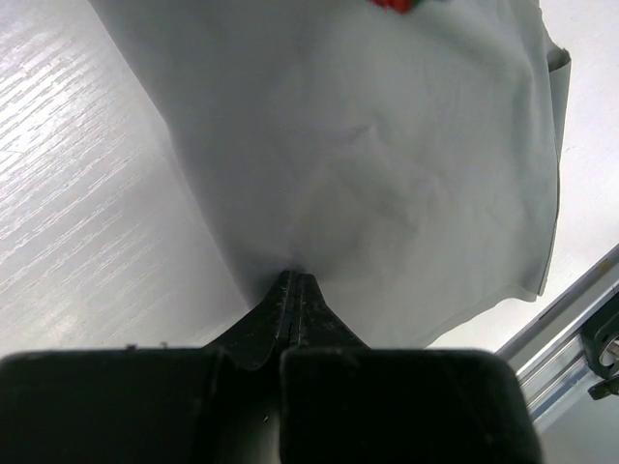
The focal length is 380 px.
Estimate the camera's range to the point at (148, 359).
34 mm
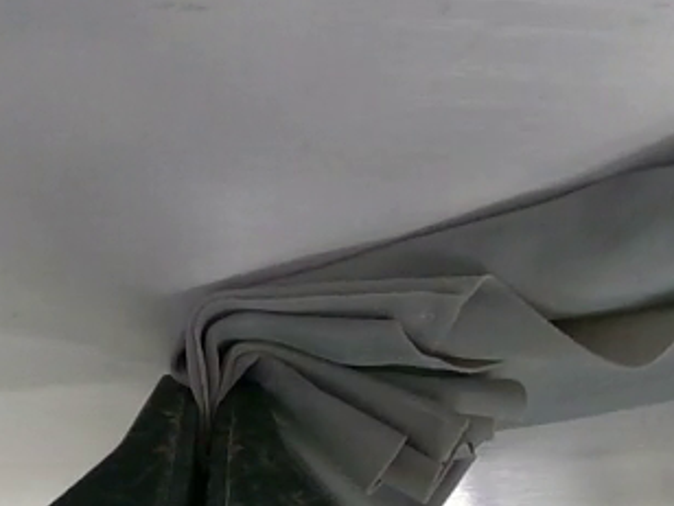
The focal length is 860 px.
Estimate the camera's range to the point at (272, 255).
127 mm
